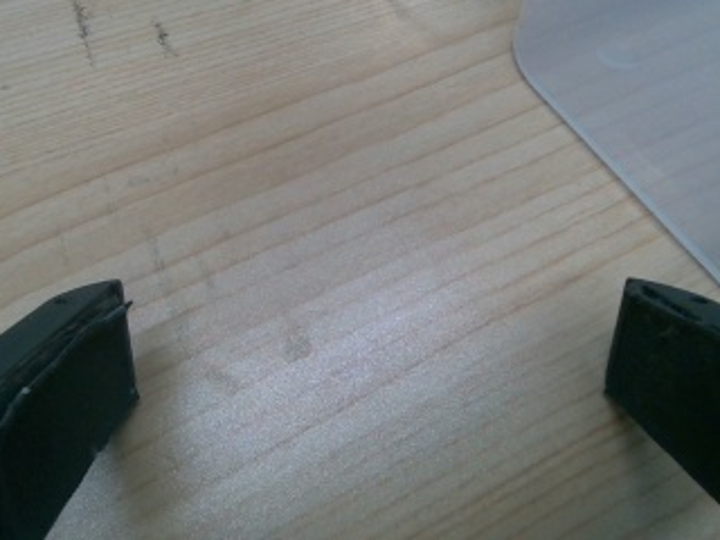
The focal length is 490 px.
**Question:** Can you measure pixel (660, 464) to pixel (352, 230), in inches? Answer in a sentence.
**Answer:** The estimated distance from pixel (352, 230) to pixel (660, 464) is 3.0 inches.

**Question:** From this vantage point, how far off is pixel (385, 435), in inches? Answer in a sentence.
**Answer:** Pixel (385, 435) appears at a camera distance of 3.8 inches.

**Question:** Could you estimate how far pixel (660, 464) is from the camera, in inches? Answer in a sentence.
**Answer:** The distance between the lens and pixel (660, 464) is 3.9 inches.

